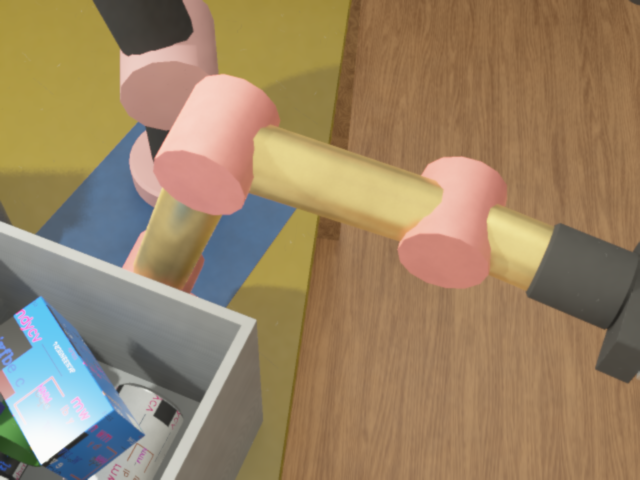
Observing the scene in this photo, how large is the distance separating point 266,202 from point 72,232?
0.767 ft

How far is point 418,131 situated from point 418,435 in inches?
34.25

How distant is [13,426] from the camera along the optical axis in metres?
0.74

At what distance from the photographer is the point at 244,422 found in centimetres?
78.4

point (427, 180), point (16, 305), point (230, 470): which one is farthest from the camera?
point (16, 305)

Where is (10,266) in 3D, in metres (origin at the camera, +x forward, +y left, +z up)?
(0.784, 0.290, -0.025)

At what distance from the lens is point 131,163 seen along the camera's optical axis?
3.322ft

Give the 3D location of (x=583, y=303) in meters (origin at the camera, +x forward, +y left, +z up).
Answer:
(0.601, -0.189, -0.046)

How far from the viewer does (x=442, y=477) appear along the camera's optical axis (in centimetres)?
176.0

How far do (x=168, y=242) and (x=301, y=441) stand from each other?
1184 millimetres

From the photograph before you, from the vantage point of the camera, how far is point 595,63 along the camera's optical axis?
2.46 metres

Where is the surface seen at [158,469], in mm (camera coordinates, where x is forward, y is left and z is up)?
(836, 161, -229)

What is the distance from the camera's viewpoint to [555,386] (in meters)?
1.88

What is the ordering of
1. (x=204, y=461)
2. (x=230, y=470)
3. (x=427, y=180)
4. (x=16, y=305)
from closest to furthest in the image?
1. (x=427, y=180)
2. (x=204, y=461)
3. (x=230, y=470)
4. (x=16, y=305)

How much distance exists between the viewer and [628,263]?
0.60 metres

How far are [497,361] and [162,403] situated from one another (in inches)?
49.18

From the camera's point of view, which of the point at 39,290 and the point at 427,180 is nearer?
the point at 427,180

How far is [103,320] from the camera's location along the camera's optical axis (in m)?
0.80

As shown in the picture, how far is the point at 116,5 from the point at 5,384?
1.162ft

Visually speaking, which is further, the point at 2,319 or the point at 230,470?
the point at 2,319

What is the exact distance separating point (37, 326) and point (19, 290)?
12.3 centimetres

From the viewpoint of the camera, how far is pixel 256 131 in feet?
1.95

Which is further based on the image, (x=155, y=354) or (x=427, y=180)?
(x=155, y=354)
